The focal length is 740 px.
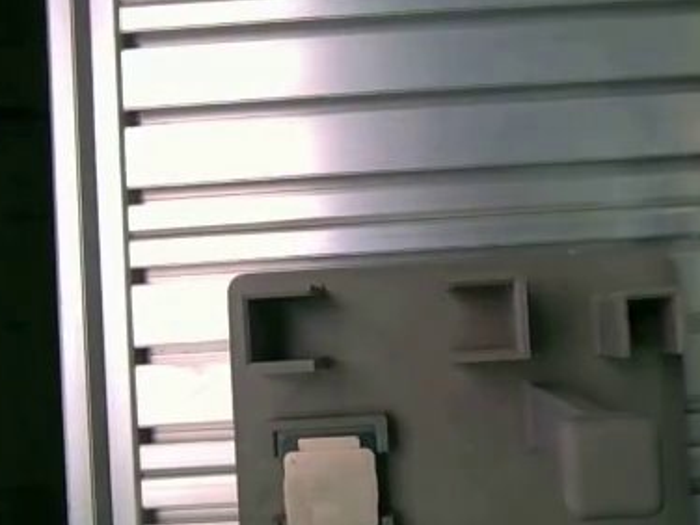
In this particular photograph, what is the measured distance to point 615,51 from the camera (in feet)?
1.189

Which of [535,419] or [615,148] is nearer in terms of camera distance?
[535,419]

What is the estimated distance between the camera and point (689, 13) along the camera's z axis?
1.181ft

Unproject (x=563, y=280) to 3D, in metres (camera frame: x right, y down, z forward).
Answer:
(0.104, 0.009, 0.353)

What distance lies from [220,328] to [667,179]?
23.4 cm

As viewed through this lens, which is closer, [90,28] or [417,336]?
[417,336]

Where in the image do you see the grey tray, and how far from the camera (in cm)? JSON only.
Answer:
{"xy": [457, 403], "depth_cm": 35.2}

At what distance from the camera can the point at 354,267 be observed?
1.200 ft

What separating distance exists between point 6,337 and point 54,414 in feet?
0.497

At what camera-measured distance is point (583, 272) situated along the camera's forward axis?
352mm

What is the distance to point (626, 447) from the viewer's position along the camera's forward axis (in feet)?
0.684

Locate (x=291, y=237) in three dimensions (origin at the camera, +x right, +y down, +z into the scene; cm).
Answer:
(-2.9, -1.2, 37.4)

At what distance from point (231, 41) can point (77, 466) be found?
8.91 inches

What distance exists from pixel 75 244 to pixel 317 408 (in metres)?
0.147

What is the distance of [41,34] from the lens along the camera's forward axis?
1286 millimetres

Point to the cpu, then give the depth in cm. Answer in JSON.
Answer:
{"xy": [330, 490], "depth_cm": 33.9}

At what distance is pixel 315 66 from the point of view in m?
0.379

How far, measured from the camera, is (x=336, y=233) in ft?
1.219

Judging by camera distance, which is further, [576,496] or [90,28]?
[90,28]
